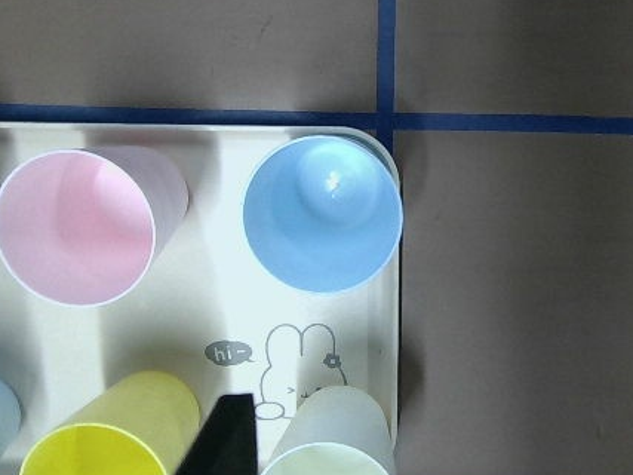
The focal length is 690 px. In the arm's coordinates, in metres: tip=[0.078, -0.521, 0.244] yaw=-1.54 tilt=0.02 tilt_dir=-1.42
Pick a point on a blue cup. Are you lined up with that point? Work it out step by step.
Blue cup: at (320, 202)
Spot straight below the gripper: (432, 210)
Gap right in the image: about -0.066 m
Gap up in the image: about 0.008 m
Image right, in the arm's axes = (cos(yaw), sin(yaw)) = (cos(-1.54), sin(-1.54)) = (0.031, -1.000)
Image up, in the arm's axes = (-sin(yaw), cos(yaw)) = (1.000, 0.031)
Move = gap right * image right + gap up * image up = -0.066 * (0.031, -1.000) + 0.008 * (1.000, 0.031) = (0.006, 0.066) m
Target = tip + move = (0.078, -0.521) + (0.006, 0.066) = (0.084, -0.455) m
Length of the move = sqrt(0.006^2 + 0.066^2) = 0.066 m
Lined up (within 0.02 m)? 0.066 >= 0.02, so no
